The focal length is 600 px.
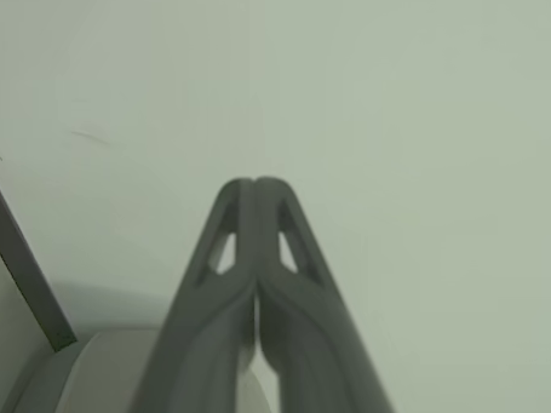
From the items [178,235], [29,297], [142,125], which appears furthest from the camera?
[29,297]

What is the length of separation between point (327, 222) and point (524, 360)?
1.141 feet

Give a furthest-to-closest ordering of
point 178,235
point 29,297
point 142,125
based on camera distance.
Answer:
point 29,297, point 178,235, point 142,125

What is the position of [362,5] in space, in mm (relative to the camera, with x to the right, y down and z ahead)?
(81, -182, 525)

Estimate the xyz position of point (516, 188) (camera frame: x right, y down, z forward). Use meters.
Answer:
(0.257, -0.019, 0.640)

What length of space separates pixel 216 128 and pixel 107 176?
6.16 inches

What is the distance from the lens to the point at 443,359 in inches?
33.47

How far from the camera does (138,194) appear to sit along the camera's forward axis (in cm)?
71.4

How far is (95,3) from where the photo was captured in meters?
0.551

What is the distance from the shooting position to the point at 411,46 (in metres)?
0.547

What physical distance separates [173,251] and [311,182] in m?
0.214

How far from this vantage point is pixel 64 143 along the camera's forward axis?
0.675m

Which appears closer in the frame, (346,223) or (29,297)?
(346,223)

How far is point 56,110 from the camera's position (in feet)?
2.114

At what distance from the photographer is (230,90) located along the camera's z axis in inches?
23.72

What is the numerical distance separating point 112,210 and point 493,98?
1.500ft

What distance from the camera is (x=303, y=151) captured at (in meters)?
0.644

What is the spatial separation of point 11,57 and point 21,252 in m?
0.304

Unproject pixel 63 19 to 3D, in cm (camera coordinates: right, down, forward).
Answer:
(-21.1, -18.4, 56.7)

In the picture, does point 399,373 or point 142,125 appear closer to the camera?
point 142,125

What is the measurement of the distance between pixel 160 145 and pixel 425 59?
30.1 centimetres

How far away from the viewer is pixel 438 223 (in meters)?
0.689
